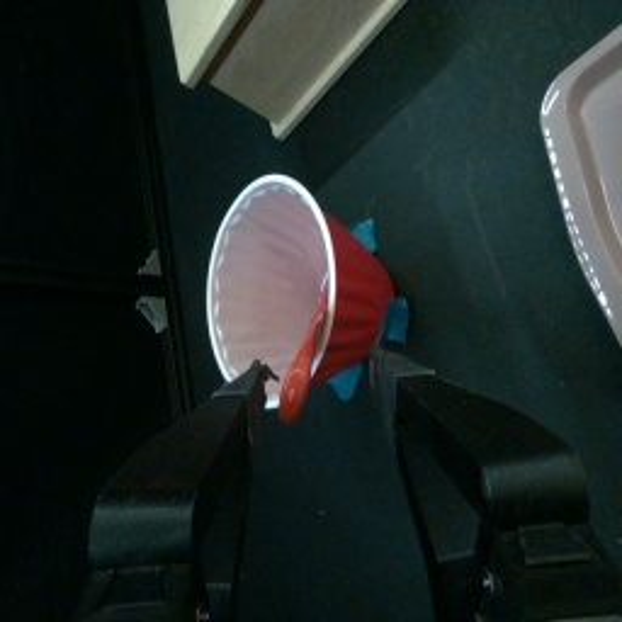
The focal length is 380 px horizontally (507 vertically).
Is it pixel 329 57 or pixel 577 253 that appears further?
pixel 329 57

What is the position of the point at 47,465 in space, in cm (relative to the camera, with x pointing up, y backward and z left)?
(-9.8, -32.5, 22.7)

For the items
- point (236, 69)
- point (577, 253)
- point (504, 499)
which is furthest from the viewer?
point (236, 69)

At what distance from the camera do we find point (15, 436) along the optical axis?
1.031 ft

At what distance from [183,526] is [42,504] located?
0.329 m

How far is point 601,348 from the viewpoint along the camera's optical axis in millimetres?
202

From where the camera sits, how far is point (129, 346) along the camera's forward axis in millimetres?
408

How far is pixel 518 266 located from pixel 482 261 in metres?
0.021

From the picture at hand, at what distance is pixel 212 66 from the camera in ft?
0.893

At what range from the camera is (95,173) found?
0.436 meters

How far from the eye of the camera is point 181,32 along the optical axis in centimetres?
27.3

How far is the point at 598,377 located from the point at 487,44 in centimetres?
16.6

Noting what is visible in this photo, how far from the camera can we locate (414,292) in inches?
10.55

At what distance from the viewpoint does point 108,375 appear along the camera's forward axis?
0.383 m

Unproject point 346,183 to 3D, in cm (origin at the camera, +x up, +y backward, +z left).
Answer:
(7.9, -30.6, -2.8)

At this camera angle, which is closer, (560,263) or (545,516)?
(545,516)

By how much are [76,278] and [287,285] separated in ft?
0.790

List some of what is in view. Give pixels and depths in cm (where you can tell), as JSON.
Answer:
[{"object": "knife", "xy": [302, 370]}, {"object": "red cup", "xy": [304, 283], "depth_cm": 29.3}]
